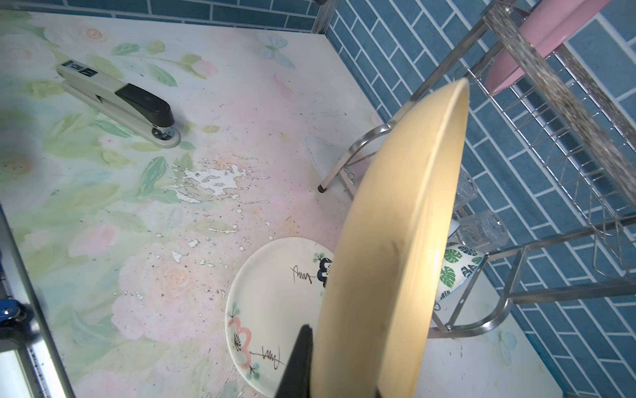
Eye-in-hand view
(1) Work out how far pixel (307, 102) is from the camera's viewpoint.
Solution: roughly 54 cm
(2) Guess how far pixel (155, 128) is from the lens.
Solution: roughly 34 cm
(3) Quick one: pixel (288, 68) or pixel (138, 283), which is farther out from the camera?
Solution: pixel (288, 68)
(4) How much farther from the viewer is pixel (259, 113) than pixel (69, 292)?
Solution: roughly 22 cm
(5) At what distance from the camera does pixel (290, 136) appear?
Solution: roughly 47 cm
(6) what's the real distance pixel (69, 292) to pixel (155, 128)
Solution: roughly 22 cm
